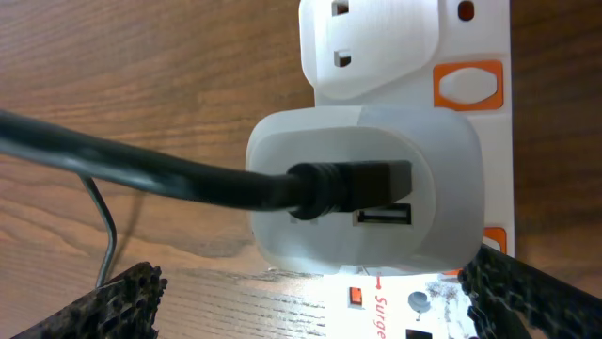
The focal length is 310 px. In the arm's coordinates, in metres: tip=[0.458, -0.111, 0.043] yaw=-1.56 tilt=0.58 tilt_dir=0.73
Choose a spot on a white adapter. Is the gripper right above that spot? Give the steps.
White adapter: pixel (367, 236)
Going straight down, the gripper lands at: (297, 280)
Gap right in the image ≈ 0.023 m
Gap up in the image ≈ 0.018 m
Image right, in the arm's axes = (cos(yaw), sin(yaw)) = (cos(-1.56), sin(-1.56)) = (0.011, -1.000)
Image up, in the arm's axes = (-sin(yaw), cos(yaw)) = (1.000, 0.011)
Move = gap right × image right + gap up × image up = 0.023 × (0.011, -1.000) + 0.018 × (1.000, 0.011) = (0.018, -0.023) m
Goal = tip + move = (0.458, -0.111) + (0.018, -0.023) = (0.476, -0.134) m
Distance to move = √(0.018² + (-0.023)²) = 0.029 m
Lined up (within 0.02 m)? 0.029 ≥ 0.02, so no
